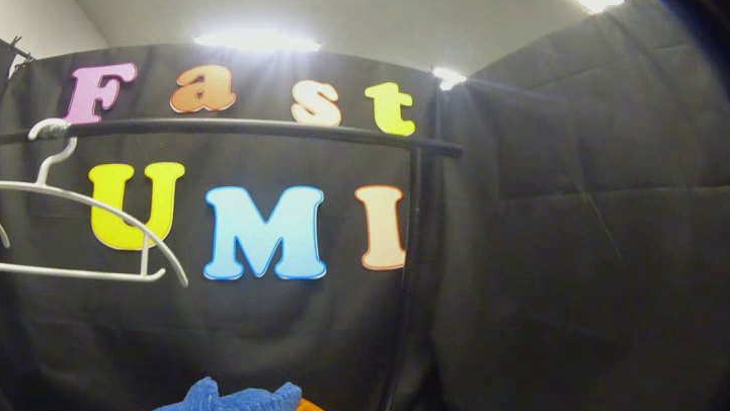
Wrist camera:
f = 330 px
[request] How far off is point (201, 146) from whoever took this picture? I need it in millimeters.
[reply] Approx. 1012 millimeters
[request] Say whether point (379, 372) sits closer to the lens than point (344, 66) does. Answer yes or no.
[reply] Yes
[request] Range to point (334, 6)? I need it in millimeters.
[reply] Approx. 2375 millimeters
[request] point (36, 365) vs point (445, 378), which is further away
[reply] Point (445, 378)
